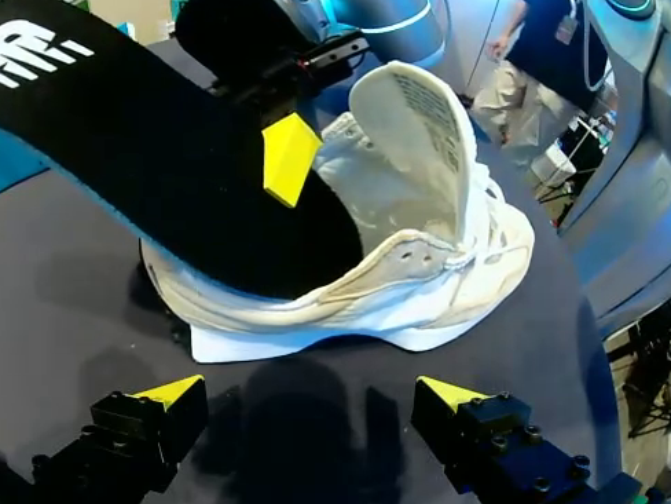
Depth comparison between the surface at column 483, row 160 and the insole at column 138, row 141: which is farther? Answer in a sentence.
=> The surface at column 483, row 160 is farther.
How far is the surface at column 270, row 478 from the insole at column 138, row 141? No need to be exact. Tell me briefly.
=> ~19 centimeters
Tell me the distance from the viewpoint to the surface at column 150, row 134. No need to be exact. Tell me briefly.
=> Approximately 7 centimeters.
What's the depth to the surface at column 212, row 289? No need to be exact. Tell me briefly.
=> Approximately 12 centimeters.
What's the distance from my viewpoint to the surface at column 377, row 123? No need to be exact. Answer in a sentence.
=> That's 13 centimeters.
how far the surface at column 534, row 393 from the surface at column 483, row 160
No need to be exact. Tell me briefly.
=> Somewhere around 30 centimeters.
Camera-to-surface at column 267, row 81 range? No need to be exact. Tell me briefly.
=> About 16 centimeters from the camera.
